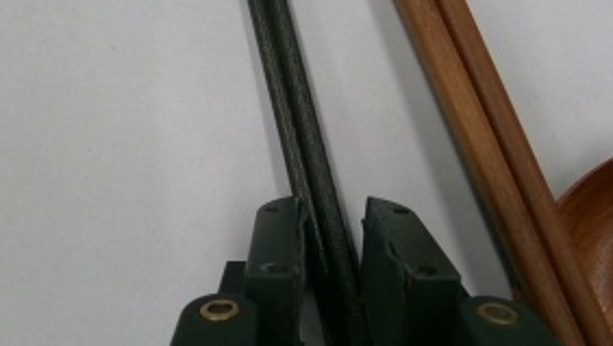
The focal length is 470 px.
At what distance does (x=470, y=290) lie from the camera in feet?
0.36

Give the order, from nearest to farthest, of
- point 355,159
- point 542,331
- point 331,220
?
point 542,331 → point 331,220 → point 355,159

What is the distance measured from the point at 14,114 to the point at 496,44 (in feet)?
0.39

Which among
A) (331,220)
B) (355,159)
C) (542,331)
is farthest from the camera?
(355,159)

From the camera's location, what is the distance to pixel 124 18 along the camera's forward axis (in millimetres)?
116

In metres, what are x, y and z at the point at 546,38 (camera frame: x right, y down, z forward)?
(0.062, -0.035, 0.126)

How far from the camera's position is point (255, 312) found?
0.06 metres

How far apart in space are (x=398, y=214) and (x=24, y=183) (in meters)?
0.08

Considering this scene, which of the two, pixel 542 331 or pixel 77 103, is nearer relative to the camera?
pixel 542 331

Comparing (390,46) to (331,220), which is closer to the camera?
(331,220)

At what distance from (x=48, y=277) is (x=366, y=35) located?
94 mm

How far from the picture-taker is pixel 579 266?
99mm

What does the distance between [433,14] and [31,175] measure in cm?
10.0

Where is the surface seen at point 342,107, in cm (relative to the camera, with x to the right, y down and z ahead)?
(0.8, -1.6, 11.6)

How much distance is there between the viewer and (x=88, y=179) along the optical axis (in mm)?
106

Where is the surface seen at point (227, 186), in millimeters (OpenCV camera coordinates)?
(-18, 3, 109)

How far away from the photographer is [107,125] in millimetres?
109

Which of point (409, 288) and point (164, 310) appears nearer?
point (409, 288)

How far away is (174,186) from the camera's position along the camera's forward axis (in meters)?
0.11

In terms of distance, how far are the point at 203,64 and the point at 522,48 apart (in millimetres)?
81

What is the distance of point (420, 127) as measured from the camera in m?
0.12

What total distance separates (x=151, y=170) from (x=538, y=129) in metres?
0.09

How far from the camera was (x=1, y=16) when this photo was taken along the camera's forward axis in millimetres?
113
